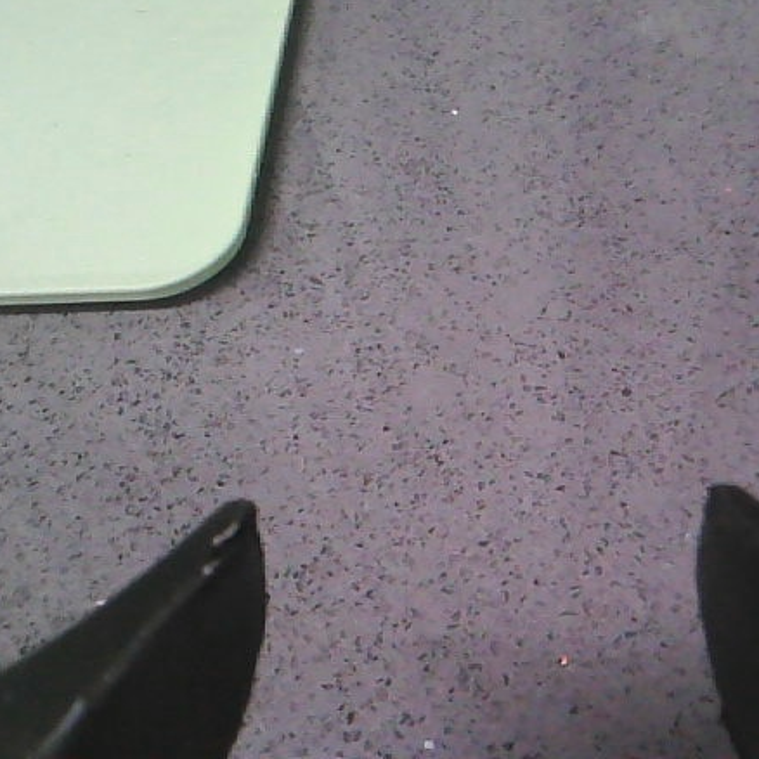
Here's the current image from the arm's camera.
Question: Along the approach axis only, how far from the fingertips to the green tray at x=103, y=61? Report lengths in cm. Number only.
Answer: 33.7

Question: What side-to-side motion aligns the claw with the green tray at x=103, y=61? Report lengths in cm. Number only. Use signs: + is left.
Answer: +18.7

